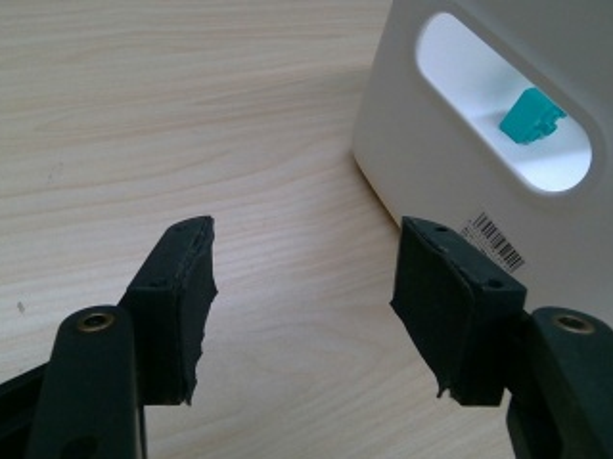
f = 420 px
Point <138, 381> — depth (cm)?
6.0
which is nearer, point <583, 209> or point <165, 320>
point <165, 320>
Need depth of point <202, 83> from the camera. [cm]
28.4
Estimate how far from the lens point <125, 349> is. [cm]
6.1
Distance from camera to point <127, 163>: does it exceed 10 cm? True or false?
true
